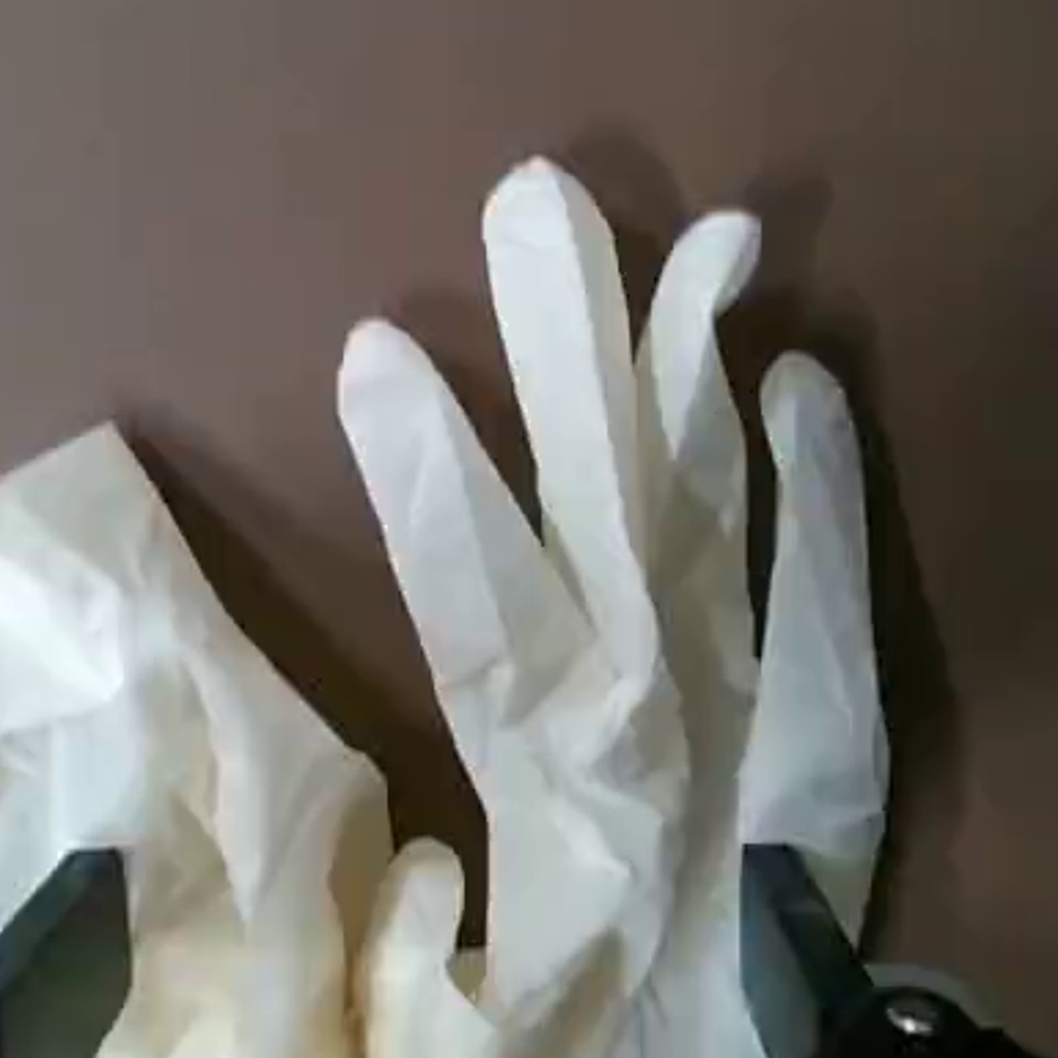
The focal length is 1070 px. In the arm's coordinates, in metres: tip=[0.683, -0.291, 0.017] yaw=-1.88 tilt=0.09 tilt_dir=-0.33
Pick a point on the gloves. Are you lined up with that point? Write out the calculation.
Gloves: pixel (526, 759)
Where the gripper would land: (442, 858)
Error right in the picture ~ 0.012 m
Error up in the picture ~ 0.018 m
Picture right, in the arm's axes = (cos(yaw), sin(yaw)) = (cos(-1.88), sin(-1.88)) = (-0.304, -0.953)
Picture up, in the arm's axes = (-sin(yaw), cos(yaw)) = (0.953, -0.304)
Move = error right * picture right + error up * picture up = 0.012 * (-0.304, -0.953) + 0.018 * (0.953, -0.304) = (0.014, -0.017) m
New position = tip + move = (0.683, -0.291) + (0.014, -0.017) = (0.697, -0.308) m
Distance to move = sqrt(0.014**2 + (-0.017)**2) = 0.022 m
Lined up (within 0.02 m)? 0.022 >= 0.02, so no
